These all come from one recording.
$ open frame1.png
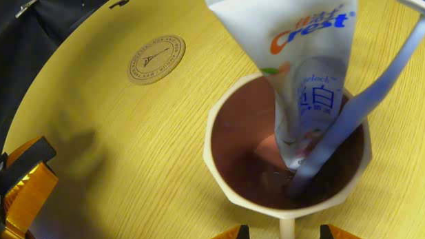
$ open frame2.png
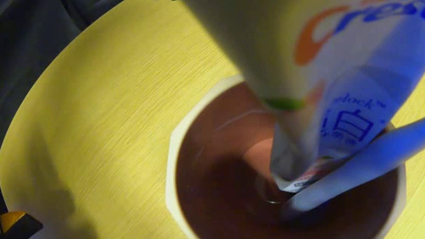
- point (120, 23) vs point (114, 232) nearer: point (114, 232)
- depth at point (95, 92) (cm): 29
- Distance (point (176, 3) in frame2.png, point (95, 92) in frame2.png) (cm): 20
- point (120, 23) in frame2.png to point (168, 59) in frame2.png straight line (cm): 20
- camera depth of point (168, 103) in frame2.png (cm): 23
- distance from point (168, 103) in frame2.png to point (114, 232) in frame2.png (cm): 17
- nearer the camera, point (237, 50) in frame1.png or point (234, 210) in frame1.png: point (234, 210) in frame1.png
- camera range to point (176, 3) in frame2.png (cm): 32
